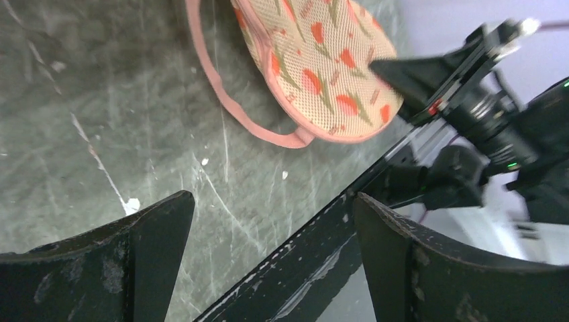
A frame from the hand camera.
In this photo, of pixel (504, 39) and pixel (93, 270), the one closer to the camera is pixel (93, 270).
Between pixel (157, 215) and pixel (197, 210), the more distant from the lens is pixel (197, 210).
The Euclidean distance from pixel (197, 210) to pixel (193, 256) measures 1.8in.
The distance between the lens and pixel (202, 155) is 11.7in.
